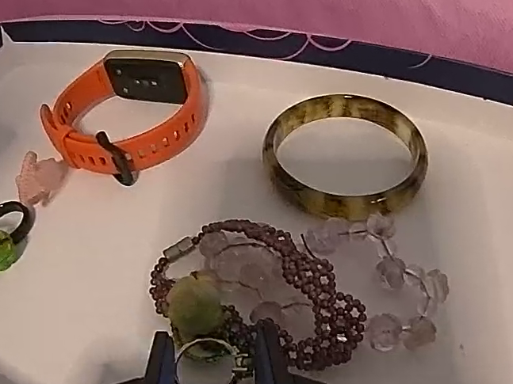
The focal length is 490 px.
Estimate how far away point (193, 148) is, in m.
0.194
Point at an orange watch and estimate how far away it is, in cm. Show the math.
Location: (162, 77)
Edge pixels: (63, 160), (194, 66)
Size in pixels = sqrt((194 - 63)^2 + (160 - 66)^2) = 161 px
Physical size ≈ 6.7 cm
Distance from the camera = focal length * physical size / size in pixels = 490 * 6.7 / 161 = 20.4 cm
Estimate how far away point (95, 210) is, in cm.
18.1
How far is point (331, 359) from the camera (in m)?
0.125
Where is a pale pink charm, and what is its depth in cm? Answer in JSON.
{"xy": [39, 180], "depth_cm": 18.9}
